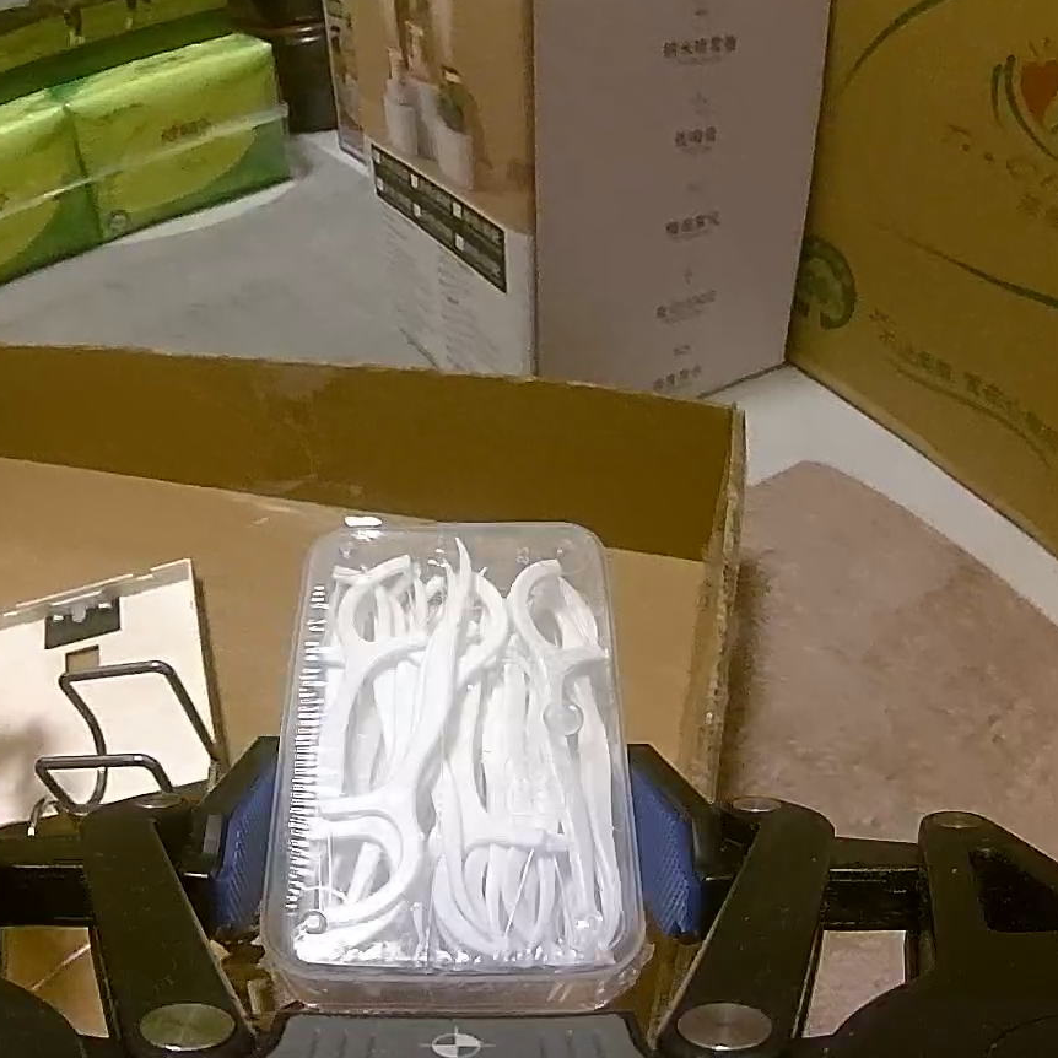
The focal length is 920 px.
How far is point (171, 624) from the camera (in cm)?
28.9
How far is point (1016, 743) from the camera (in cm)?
24.0
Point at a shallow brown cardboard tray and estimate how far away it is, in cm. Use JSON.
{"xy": [37, 471], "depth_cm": 35.3}
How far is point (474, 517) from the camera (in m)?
0.31
